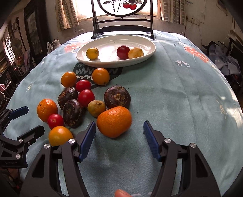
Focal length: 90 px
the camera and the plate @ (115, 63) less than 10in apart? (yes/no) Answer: Yes.
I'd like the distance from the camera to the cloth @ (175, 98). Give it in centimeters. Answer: About 14.7cm.
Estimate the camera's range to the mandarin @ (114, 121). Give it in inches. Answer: It's roughly 4.0in from the lens.
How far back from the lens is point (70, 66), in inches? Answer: Approximately 10.1in.
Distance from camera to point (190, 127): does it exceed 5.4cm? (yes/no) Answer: Yes.
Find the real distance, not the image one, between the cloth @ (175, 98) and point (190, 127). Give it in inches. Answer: I'd say 2.4in.
